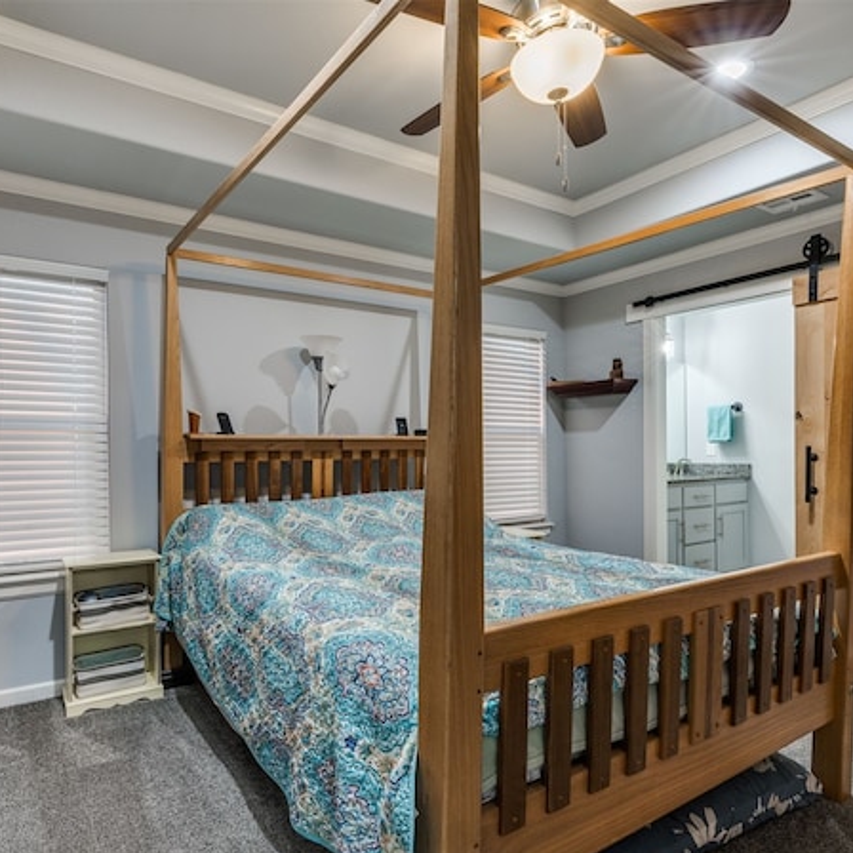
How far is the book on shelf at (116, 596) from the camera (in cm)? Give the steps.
Endpoints: (73, 604), (150, 592)
True span ≈ 35.4 cm
Apparent span = sqrt((150 - 73)^2 + (604 - 592)^2) = 78 px
Focal length ≈ 590 px
Distance = focal length * true span / apparent span = 590 * 35.4 / 78 = 267.8 cm
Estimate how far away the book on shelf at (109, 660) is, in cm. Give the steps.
Endpoints: (73, 670), (146, 657)
True span ≈ 33.5 cm
Apparent span = sqrt((146 - 73)^2 + (670 - 657)^2) = 74 px
Distance = focal length * true span / apparent span = 590 * 33.5 / 74 = 267.1 cm
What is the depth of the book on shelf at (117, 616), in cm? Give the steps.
Endpoints: (73, 622), (151, 611)
True span ≈ 35.1 cm
Apparent span = sqrt((151 - 73)^2 + (622 - 611)^2) = 79 px
Distance = focal length * true span / apparent span = 590 * 35.1 / 79 = 262.1 cm
